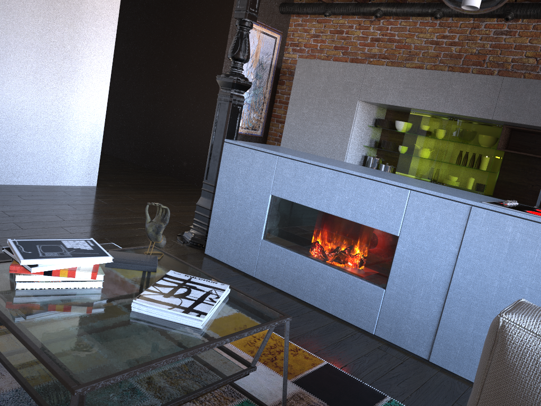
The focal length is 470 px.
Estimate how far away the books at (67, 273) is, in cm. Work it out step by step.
Edges: (9, 269), (104, 273)
Actual span: about 30.6 cm
Span in the image = sqrt((104 - 9)^2 + (273 - 269)^2) = 95 px
Distance = focal length * actual span / span in the image = 470 * 30.6 / 95 = 151.4 cm
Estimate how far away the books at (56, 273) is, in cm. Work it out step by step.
Edges: (9, 268), (101, 272)
Actual span: about 29.1 cm
Span in the image = sqrt((101 - 9)^2 + (272 - 268)^2) = 92 px
Distance = focal length * actual span / span in the image = 470 * 29.1 / 92 = 148.7 cm
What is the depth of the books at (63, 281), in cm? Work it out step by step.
Edges: (15, 282), (103, 281)
Actual span: about 28.3 cm
Span in the image = sqrt((103 - 15)^2 + (282 - 281)^2) = 88 px
Distance = focal length * actual span / span in the image = 470 * 28.3 / 88 = 151.1 cm
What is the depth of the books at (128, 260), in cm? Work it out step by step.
Edges: (106, 263), (156, 268)
Actual span: about 18.9 cm
Span in the image = sqrt((156 - 106)^2 + (268 - 263)^2) = 50 px
Distance = focal length * actual span / span in the image = 470 * 18.9 / 50 = 177.7 cm
